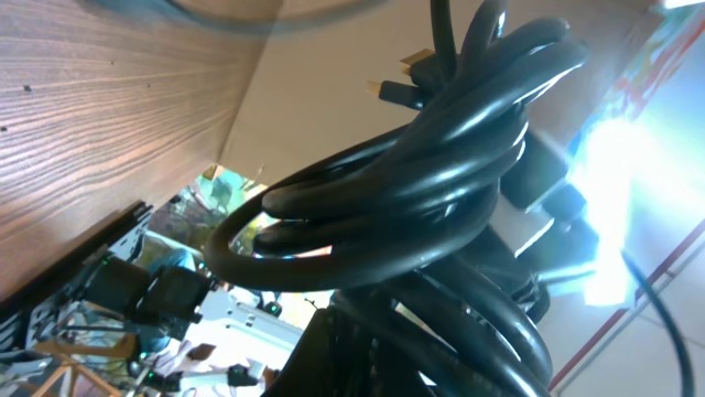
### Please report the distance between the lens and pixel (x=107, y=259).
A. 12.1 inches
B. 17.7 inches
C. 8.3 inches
B

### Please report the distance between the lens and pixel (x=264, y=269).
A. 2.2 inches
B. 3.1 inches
B

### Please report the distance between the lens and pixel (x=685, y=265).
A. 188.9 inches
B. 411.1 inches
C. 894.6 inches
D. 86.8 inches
D

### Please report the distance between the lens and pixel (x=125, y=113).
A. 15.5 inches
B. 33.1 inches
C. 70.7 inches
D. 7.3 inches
A

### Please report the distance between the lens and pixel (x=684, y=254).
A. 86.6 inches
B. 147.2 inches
A

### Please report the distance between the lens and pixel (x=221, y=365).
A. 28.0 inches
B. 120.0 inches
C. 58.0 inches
C

